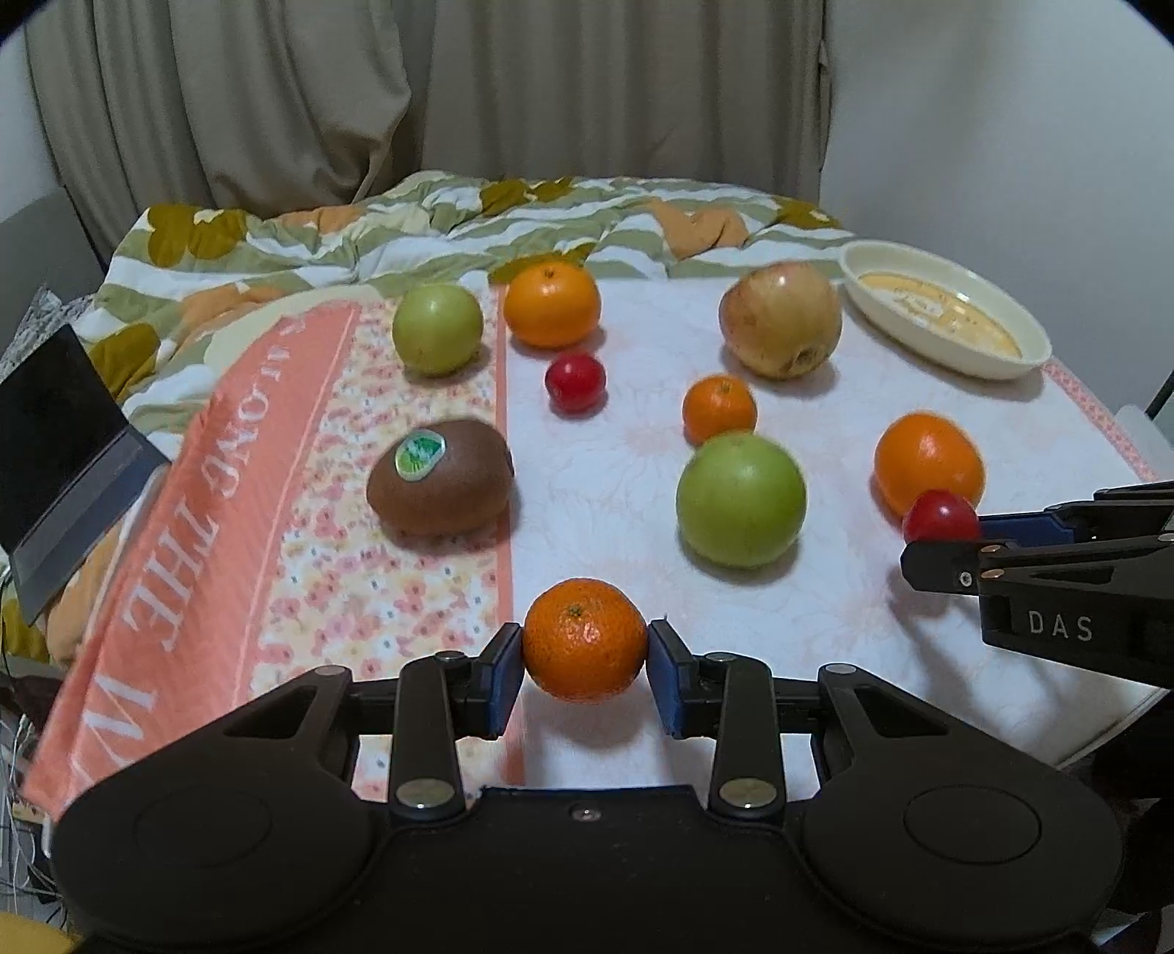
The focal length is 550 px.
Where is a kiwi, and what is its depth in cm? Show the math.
Location: (441, 489)
Edge pixels: (433, 422), (445, 538)
Span in the image = √((445 - 433)² + (538 - 422)²) = 117 px
Physical span ≈ 4.7 cm
Depth = focal length · physical span / span in the image = 550 · 4.7 / 117 = 22.1 cm
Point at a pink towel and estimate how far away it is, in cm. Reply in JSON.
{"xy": [184, 529], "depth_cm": 20.7}
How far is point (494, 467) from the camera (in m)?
0.217
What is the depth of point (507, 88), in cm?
109.3
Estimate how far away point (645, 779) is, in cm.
16.3
